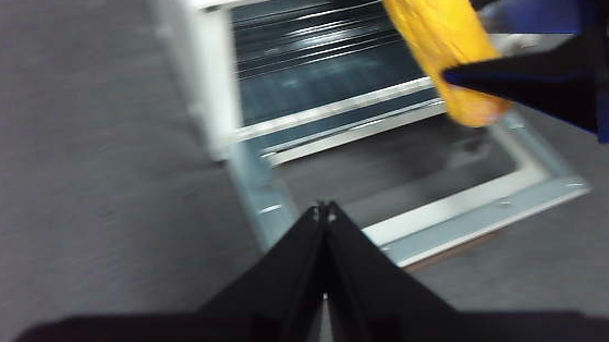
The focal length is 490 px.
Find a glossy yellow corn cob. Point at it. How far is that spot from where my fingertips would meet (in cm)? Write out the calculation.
Where the fingertips would meet: pixel (328, 237), depth: about 12.3 cm
Glossy yellow corn cob: pixel (430, 11), depth: about 28.4 cm
Ahead = object depth - fingertip depth = 28.4 - 12.3 = 16.1 cm
Right of the fingertips: about 6.0 cm
Down from the fingertips: about -9.1 cm
Distance = sqrt(ahead^2 + right^2 + down^2) = sqrt(16.1^2 + 6.0^2 + (-9.1)^2) = 19.4 cm
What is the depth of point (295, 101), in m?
0.491
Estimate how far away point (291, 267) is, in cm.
9.3
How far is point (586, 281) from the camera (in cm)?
42.6
